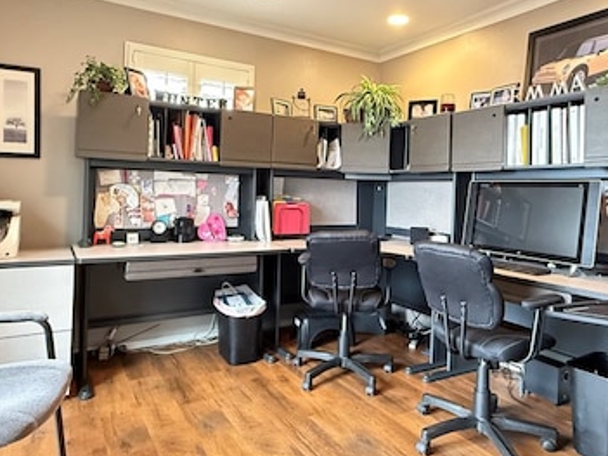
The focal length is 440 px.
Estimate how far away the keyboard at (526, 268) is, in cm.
255.5
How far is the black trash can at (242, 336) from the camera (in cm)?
294.3
